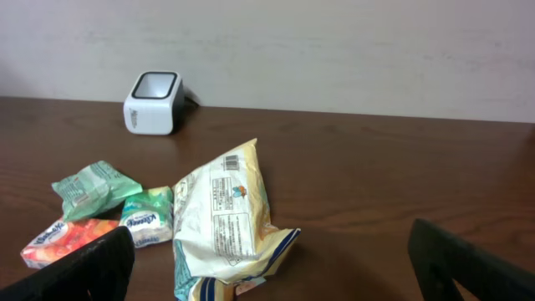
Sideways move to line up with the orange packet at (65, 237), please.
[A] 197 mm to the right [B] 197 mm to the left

B

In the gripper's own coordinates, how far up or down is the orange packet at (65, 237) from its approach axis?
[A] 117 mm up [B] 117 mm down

B

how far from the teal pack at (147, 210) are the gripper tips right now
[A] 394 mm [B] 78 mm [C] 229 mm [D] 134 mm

C

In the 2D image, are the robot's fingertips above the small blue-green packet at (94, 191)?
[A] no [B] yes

A

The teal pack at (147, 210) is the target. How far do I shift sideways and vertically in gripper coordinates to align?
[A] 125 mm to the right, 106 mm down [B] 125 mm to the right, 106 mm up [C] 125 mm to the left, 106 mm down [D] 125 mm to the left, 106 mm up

C

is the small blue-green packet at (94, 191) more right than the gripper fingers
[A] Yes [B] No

B

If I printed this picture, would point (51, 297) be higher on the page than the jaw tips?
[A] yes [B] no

B

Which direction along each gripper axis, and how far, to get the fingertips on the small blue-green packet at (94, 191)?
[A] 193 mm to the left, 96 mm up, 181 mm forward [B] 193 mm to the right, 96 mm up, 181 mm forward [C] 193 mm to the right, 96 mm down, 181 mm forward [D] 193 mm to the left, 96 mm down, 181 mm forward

D

